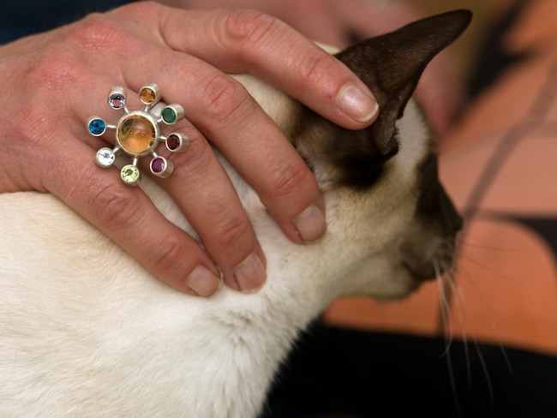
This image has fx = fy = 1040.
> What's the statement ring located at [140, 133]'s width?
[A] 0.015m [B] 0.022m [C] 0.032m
C
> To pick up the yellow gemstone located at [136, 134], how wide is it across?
0.013m
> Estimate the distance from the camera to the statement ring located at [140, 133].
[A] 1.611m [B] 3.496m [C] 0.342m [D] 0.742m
C
